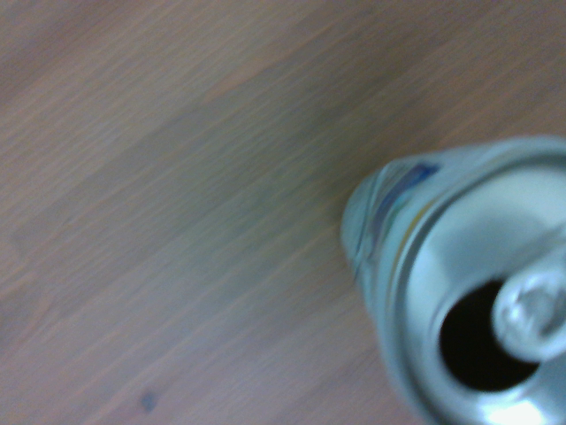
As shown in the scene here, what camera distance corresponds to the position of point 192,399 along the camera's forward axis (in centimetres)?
26.4

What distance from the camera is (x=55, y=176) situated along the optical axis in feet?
0.842

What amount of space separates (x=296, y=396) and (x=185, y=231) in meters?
0.097

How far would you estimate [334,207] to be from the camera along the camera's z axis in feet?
0.835

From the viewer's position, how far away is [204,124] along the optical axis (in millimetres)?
253

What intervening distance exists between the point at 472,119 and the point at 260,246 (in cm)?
11.5

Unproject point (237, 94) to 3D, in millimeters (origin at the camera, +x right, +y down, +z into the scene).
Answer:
(-22, -53, 252)

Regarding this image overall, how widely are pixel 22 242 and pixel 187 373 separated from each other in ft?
0.331

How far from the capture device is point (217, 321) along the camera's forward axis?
260 millimetres

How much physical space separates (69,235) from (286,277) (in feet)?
0.347

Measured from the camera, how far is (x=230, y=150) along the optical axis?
25.4 cm

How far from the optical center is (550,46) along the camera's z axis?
0.245 m

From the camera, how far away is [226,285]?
25.9cm

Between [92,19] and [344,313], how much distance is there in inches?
7.17

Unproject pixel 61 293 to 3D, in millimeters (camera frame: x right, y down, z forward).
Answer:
(-107, 41, 260)

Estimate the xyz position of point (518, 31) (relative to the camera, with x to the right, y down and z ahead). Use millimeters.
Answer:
(106, -80, 245)

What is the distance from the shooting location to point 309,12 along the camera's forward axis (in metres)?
0.248

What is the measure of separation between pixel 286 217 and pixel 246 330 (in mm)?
59
